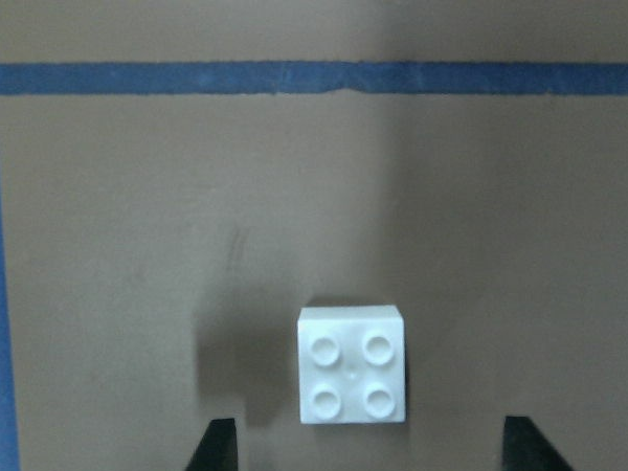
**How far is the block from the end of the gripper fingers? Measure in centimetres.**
3.2 cm

